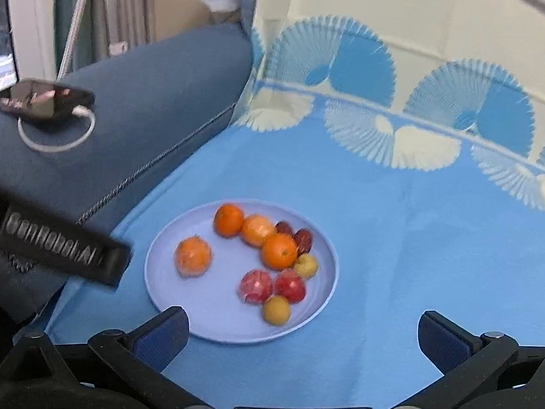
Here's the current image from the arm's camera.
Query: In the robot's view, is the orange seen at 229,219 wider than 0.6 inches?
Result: yes
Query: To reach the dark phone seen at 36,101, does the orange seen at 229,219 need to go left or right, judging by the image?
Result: left
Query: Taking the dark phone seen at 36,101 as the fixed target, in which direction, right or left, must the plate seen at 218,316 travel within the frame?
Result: left
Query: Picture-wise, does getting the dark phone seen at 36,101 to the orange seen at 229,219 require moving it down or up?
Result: down
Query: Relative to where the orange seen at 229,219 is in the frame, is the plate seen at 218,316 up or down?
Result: down
